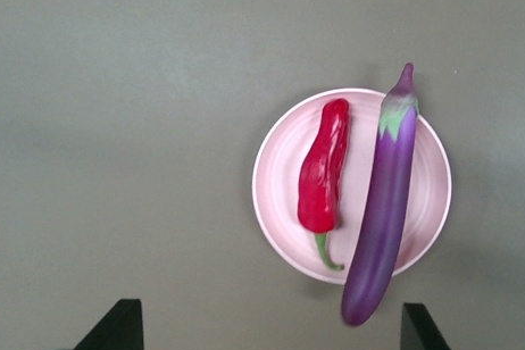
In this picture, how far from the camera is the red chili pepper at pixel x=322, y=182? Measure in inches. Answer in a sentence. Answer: In this image, the depth of the red chili pepper at pixel x=322, y=182 is roughly 17 in.
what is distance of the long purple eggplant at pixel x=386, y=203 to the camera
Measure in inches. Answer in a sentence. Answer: From the lens, the long purple eggplant at pixel x=386, y=203 is about 16 in away.
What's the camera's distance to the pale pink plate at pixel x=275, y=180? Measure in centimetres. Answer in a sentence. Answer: The pale pink plate at pixel x=275, y=180 lies at roughly 46 cm from the camera.
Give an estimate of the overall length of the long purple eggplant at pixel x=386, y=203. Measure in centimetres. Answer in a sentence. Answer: From one end to the other, the long purple eggplant at pixel x=386, y=203 is roughly 25 cm.
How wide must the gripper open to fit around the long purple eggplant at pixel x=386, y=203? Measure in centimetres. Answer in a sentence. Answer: The long purple eggplant at pixel x=386, y=203 has a width of 4 cm.
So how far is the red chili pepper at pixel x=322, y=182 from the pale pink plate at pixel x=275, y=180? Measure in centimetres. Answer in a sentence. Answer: As the crow flies, the red chili pepper at pixel x=322, y=182 to the pale pink plate at pixel x=275, y=180 is 6 cm.
